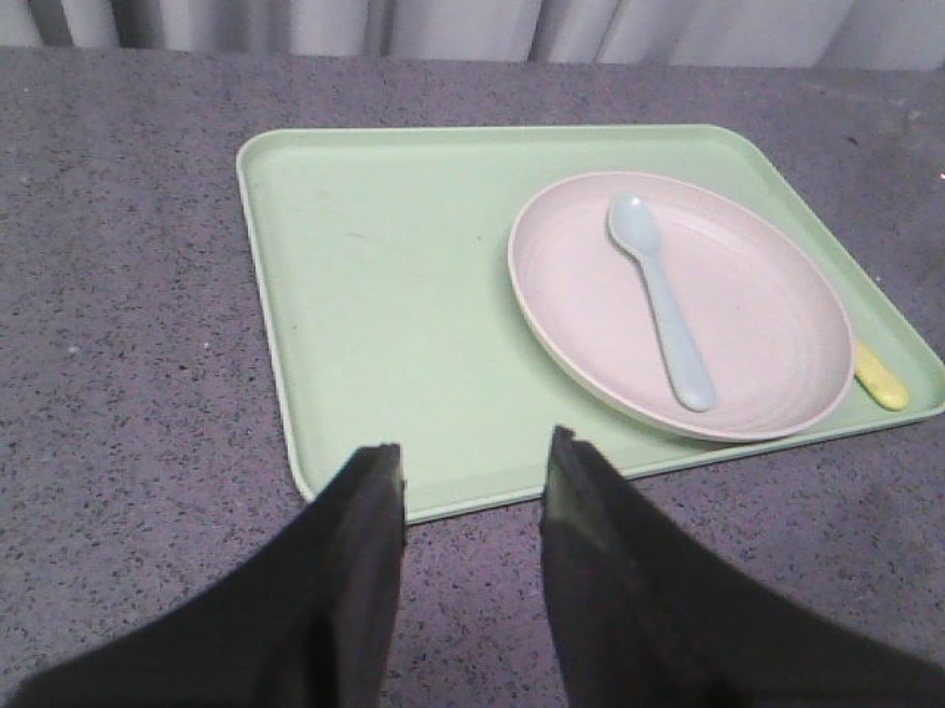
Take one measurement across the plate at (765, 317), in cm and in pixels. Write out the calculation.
Real size ≈ 19.7 cm
Edges: (513, 224), (846, 390)
Size in the image = √((846 - 513)² + (390 - 224)²) = 372 px
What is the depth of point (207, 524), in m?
0.297
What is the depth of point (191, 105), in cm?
47.3
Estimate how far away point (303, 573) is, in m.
0.076
